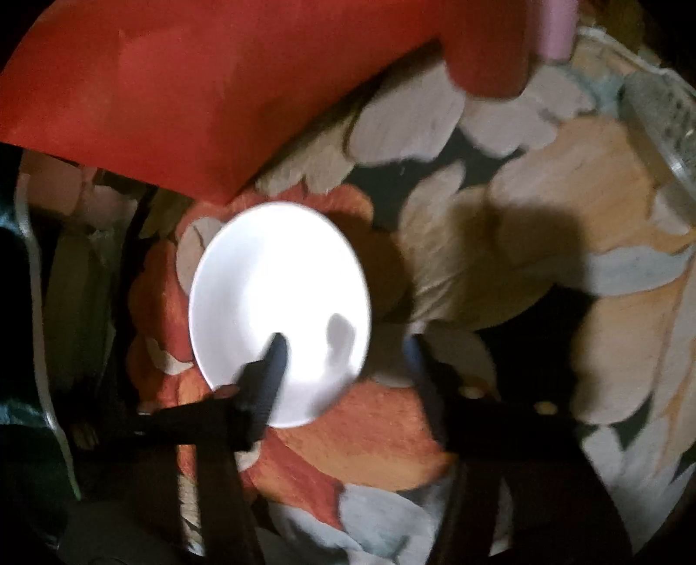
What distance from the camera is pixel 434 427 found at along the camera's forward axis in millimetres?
75

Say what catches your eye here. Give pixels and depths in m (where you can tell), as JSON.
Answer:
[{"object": "pink cup", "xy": [556, 26]}, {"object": "red cylinder", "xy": [491, 57]}, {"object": "perforated metal lid", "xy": [665, 117]}, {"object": "bowl", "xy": [278, 296], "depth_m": 0.155}]

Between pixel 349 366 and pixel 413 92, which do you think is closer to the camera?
pixel 349 366

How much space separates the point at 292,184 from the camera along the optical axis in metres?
0.187

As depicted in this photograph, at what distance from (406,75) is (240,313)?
21.7 centimetres

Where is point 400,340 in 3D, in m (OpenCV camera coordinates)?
(0.031, 0.034, 0.142)

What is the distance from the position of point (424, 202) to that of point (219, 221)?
0.169m

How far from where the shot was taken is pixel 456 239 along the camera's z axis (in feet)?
0.452

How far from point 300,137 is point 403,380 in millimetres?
190

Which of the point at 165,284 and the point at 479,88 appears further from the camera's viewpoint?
the point at 165,284

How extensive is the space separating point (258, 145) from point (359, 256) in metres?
0.108

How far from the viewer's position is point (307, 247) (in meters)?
0.127

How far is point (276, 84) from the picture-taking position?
0.125 meters

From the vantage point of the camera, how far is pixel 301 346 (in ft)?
0.484

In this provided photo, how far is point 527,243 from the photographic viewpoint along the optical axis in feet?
0.397

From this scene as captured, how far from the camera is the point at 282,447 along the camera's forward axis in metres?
0.159

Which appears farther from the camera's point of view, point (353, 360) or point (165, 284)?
point (165, 284)

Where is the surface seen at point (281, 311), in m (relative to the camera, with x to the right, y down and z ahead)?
(-0.037, 0.020, 0.155)
